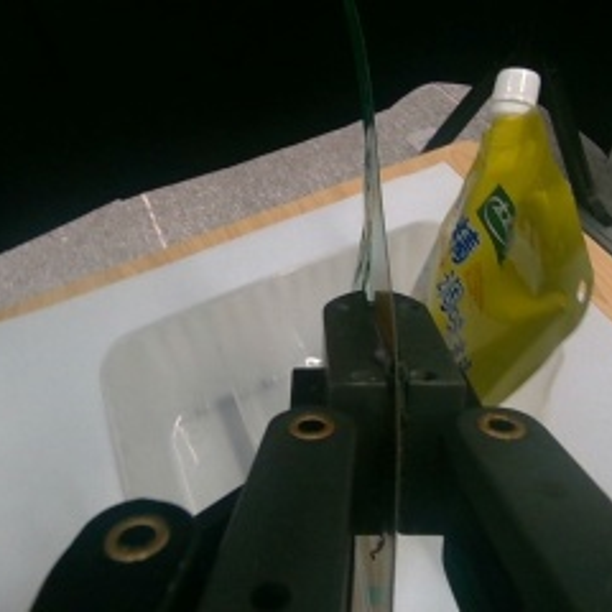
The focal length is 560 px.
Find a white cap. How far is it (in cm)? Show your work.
Position in the image: (513, 100)
Endpoints: (493, 91), (536, 91)
Size in pixels = 536 - 493 = 43 px
Real size ≈ 1.9 cm
Distance = focal length × real size / size in pixels = 560 × 1.9 / 43 = 24.7 cm
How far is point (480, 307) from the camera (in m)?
0.25
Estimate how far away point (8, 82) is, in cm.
101.6
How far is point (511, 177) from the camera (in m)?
0.24
